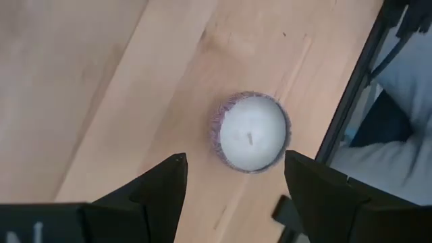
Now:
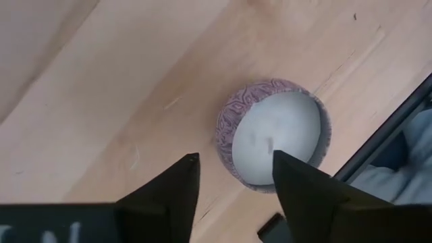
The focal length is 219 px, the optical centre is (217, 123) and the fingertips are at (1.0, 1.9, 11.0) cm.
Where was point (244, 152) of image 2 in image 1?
[232, 148]
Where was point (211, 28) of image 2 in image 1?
[187, 71]
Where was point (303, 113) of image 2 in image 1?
[266, 110]
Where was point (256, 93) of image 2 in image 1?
[226, 105]
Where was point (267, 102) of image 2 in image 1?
[236, 109]
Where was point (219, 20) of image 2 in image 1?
[190, 65]
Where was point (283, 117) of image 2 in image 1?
[253, 116]
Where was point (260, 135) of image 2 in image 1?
[241, 133]
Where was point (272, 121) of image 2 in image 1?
[246, 121]
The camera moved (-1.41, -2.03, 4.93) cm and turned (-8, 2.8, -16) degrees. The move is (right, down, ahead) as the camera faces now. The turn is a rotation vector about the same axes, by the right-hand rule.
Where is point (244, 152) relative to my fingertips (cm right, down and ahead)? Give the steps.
Same point in image 1: (232, 148)
Lens distortion: small
Without the rotation = (232, 148) rotated by (8, -2.8, 16) degrees = (218, 119)
Disparity in y = 119 − 152 = -33 px
Pixels from centre = 119 − 123 = -4 px
Depth = (focal length × move down − pixels from centre × move ahead) / disparity = (219 × (-2.03) − (-4) × 4.93) / (-33) = (-444.57 − (-19.72)) / (-33) = -424.85 / (-33) = 12.9 cm
Right of the camera = (x − centre x) × depth / focal length = (244 − 217) × 12.9 / 219 = 1.6 cm
Down from the camera = (y − centre y) × depth / focal length = (152 − 123) × 12.9 / 219 = 1.7 cm
From the fingertips = (right, down, depth) − fingertips = (1.6, 1.7, 12.9) − (1.0, 1.9, 11.0) = (0.6, -0.2, 1.9) cm
Between the fingers? no
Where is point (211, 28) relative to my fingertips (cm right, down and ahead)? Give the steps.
Same point in image 1: (187, 71)
Lens distortion: small
Without the rotation = (187, 71) rotated by (8, -2.8, 16) degrees = (195, 29)
Disparity in x = 195 − 211 = -16 px
Pixels from centre = 195 − 217 = -22 px
Depth = (focal length × move right − pixels from centre × move ahead) / disparity = (219 × (-1.41) − (-22) × 4.93) / (-16) = (-308.79 − (-108.46)) / (-16) = -200.33 / (-16) = 12.5 cm
Right of the camera = (x − centre x) × depth / focal length = (211 − 217) × 12.5 / 219 = -0.3 cm
Down from the camera = (y − centre y) × depth / focal length = (28 − 123) × 12.5 / 219 = -5.4 cm
From the fingertips = (right, down, depth) − fingertips = (-0.3, -5.4, 12.5) − (1.0, 1.9, 11.0) = (-1.3, -7.3, 1.5) cm
Between the fingers? no
